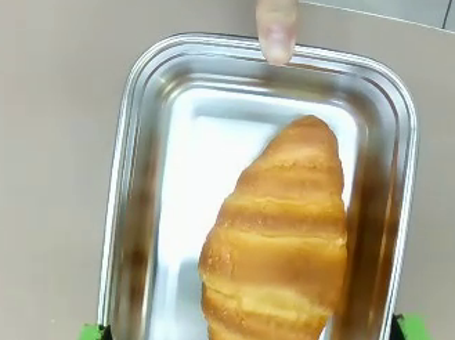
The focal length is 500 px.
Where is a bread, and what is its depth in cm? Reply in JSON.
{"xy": [277, 257], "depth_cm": 21.7}
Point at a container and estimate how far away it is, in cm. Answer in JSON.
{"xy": [136, 118], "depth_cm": 21.1}
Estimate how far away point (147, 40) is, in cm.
25.5
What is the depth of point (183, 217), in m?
0.259
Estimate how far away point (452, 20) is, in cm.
113.5
